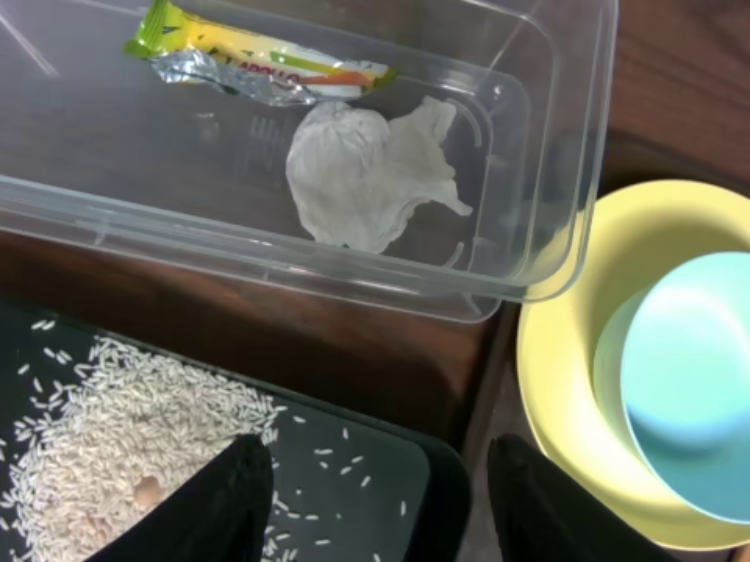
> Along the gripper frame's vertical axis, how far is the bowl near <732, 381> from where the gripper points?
down by 0.096 meters
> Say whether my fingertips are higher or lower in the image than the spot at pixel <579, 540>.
higher
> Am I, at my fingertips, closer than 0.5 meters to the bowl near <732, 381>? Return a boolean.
true
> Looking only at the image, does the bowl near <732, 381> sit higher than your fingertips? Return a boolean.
true
